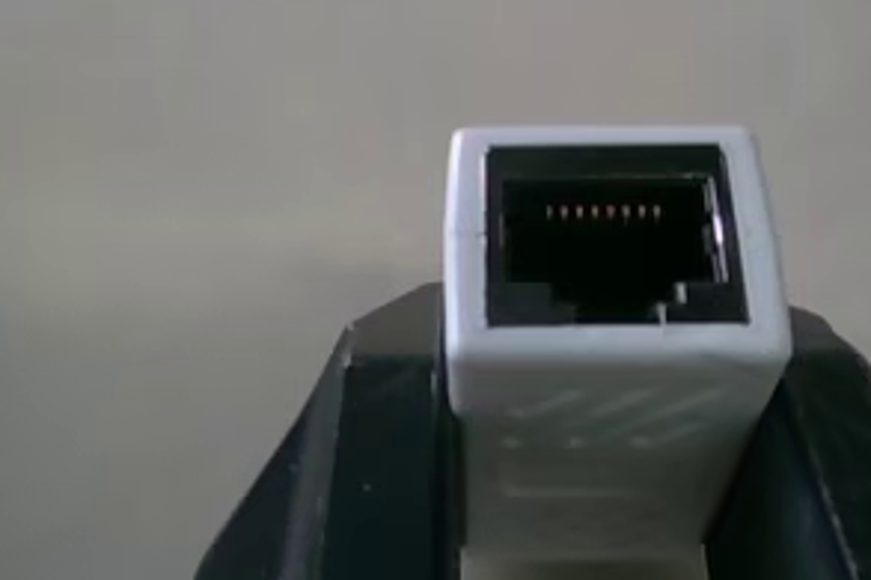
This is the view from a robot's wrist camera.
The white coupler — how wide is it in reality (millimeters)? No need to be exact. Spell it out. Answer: twenty-one millimetres
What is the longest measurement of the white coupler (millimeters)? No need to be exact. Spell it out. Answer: thirty-two millimetres
